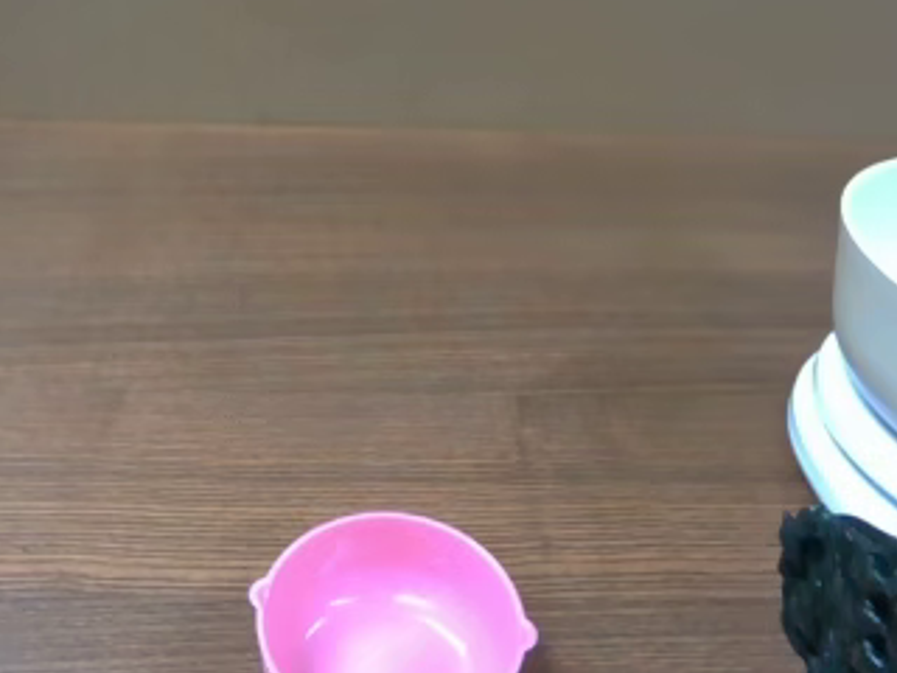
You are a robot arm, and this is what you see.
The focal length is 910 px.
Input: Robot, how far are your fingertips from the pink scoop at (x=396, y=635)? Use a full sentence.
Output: From the fingertips, the distance to the pink scoop at (x=396, y=635) comes to 0.206 meters.
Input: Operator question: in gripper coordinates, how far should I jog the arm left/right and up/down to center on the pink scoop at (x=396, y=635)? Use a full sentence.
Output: In gripper coordinates, pointing the fingers straight at the pink scoop at (x=396, y=635) calls for a shift of 0.005 meters to the right and 0.162 meters down.
